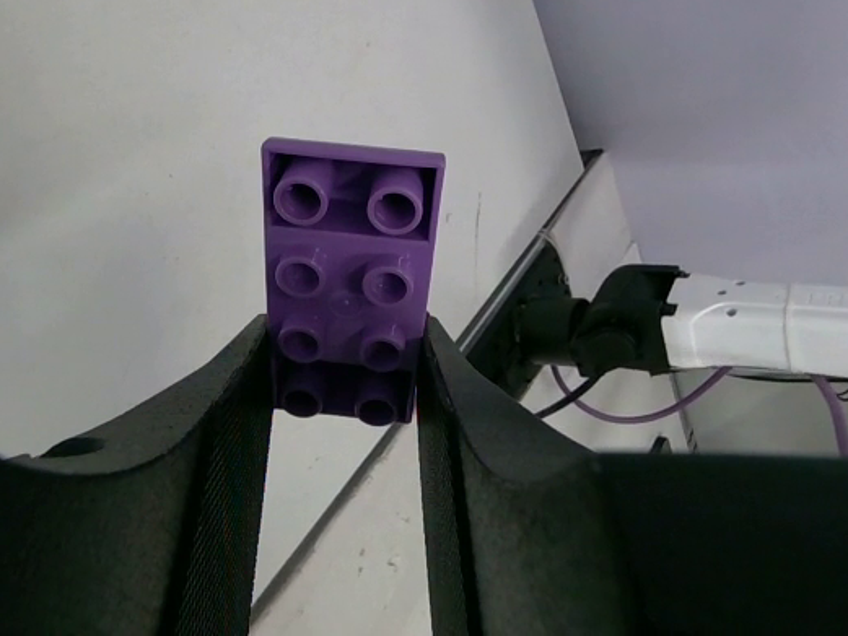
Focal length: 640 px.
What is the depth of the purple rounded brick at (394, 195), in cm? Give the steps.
Real size ≈ 1.1 cm
Opposite edges: (394, 168), (394, 235)
Size in the image = 235 - 168 = 67 px
Depth = focal length · real size / size in the image = 640 · 1.1 / 67 = 10.5 cm
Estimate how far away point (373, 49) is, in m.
0.477
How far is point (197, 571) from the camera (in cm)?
7.9
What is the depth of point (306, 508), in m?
0.411
